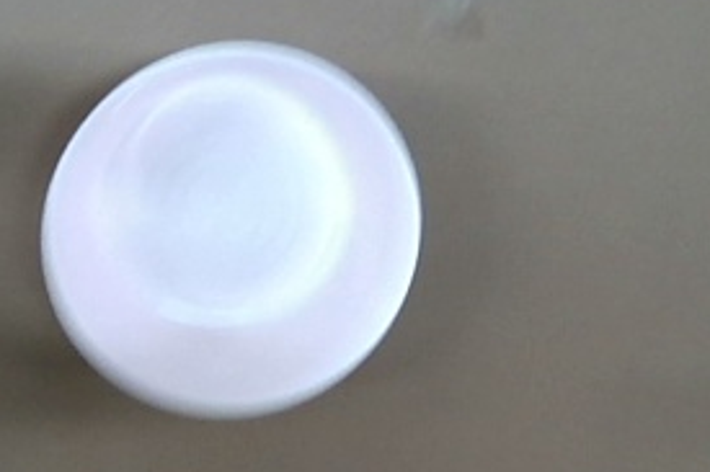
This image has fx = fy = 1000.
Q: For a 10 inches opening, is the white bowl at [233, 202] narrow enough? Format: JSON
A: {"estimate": true}
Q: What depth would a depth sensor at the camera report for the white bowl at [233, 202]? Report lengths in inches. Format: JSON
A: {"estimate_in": 13.9}
